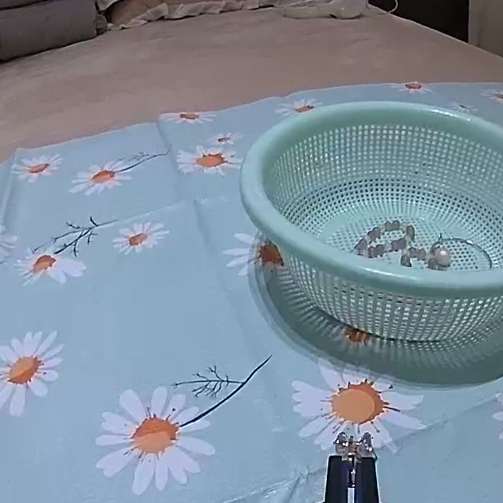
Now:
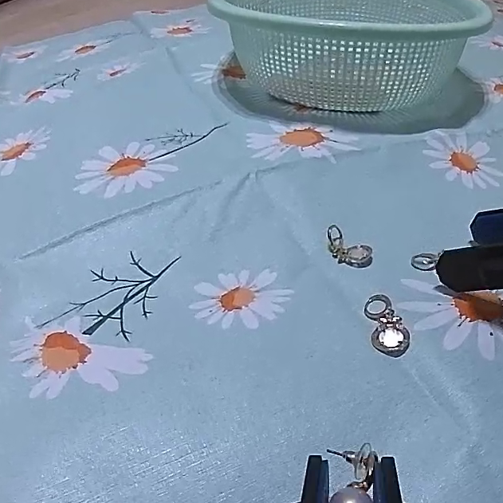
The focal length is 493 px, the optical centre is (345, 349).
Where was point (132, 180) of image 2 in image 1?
[163, 465]
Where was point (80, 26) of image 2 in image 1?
[102, 127]
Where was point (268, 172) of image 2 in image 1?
[319, 467]
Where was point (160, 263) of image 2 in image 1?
out of view
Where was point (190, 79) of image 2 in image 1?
[222, 262]
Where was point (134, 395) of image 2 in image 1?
out of view
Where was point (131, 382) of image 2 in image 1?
out of view
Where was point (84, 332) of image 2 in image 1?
out of view
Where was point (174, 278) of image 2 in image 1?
out of view
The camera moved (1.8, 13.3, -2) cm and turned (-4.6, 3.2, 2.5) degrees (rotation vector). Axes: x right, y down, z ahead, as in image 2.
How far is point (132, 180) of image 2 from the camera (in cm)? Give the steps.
Match in image 1: (163, 465)
Lens distortion: too large to triangulate
Estimated depth ~ 23.9 cm
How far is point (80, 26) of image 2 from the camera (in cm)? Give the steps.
Match in image 1: (102, 127)
Lens distortion: too large to triangulate
Estimated depth ~ 46.3 cm
